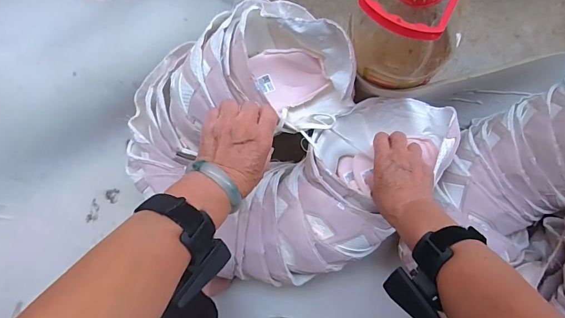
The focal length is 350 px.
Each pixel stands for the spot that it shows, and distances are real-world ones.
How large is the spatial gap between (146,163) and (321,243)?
0.965ft

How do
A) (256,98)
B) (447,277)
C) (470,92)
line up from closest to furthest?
(447,277) → (256,98) → (470,92)

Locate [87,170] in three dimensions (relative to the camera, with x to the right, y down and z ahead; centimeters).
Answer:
(-34.4, 1.8, 69.7)

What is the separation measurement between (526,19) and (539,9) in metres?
0.03

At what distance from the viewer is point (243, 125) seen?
1.264ft

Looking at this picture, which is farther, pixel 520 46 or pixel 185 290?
pixel 520 46

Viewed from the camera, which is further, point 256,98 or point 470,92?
point 470,92

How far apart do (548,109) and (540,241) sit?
0.737 ft

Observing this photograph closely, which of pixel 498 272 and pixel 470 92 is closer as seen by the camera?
pixel 498 272

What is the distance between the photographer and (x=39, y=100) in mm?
645

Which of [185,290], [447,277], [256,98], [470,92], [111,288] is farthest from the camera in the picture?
[470,92]

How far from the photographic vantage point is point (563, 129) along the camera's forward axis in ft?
1.41

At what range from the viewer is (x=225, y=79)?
1.480ft

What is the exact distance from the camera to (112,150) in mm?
689

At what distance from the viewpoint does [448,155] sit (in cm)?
43.5

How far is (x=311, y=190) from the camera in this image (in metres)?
0.48

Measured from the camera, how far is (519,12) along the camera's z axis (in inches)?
24.73

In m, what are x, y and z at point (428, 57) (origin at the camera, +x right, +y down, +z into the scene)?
(0.176, -0.122, 0.399)

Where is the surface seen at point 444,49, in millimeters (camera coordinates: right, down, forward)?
(193, -131, 393)

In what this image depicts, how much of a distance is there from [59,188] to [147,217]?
484 millimetres

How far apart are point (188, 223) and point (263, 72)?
0.26m

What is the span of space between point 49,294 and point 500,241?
0.50 m

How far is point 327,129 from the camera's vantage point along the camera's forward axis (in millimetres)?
505
